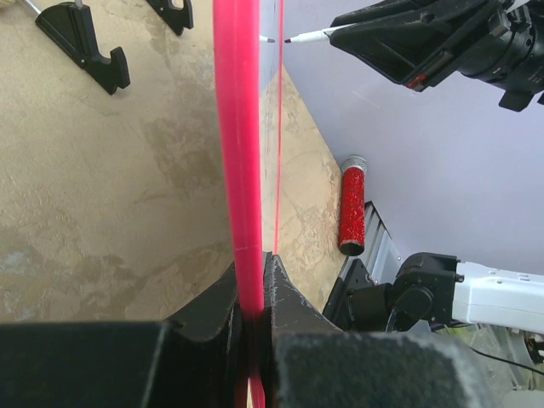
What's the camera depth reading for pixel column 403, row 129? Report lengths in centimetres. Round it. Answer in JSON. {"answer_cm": 62}
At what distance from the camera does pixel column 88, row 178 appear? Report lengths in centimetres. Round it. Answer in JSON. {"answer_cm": 25}
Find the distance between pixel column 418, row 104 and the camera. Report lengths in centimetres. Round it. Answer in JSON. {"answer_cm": 59}
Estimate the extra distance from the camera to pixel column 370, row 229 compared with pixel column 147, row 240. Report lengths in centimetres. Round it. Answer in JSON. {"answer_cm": 39}
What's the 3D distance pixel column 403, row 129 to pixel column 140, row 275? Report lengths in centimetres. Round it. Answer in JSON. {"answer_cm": 54}
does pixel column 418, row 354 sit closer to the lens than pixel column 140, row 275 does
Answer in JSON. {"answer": true}
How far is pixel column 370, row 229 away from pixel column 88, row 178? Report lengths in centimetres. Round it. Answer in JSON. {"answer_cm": 53}
